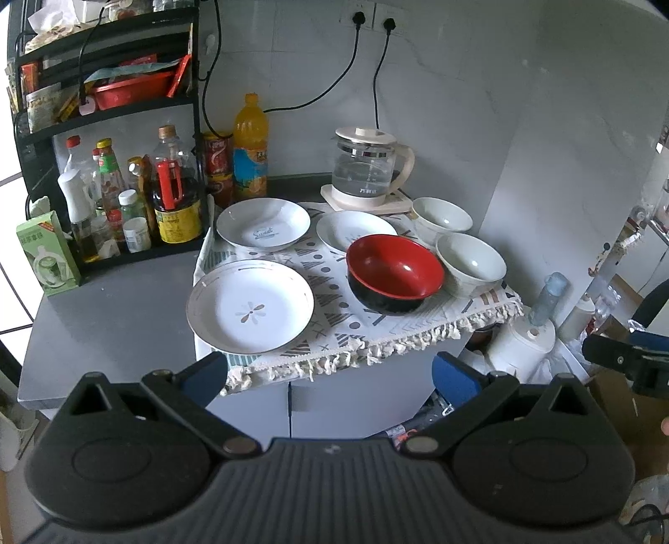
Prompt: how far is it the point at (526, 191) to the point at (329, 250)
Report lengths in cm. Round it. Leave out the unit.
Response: 94

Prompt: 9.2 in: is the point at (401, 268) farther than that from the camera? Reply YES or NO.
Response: YES

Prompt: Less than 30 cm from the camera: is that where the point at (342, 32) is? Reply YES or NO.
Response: NO

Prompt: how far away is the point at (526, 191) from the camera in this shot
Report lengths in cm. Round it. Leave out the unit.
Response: 105

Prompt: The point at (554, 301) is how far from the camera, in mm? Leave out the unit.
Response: 820

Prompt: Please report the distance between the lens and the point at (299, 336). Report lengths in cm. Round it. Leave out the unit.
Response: 47

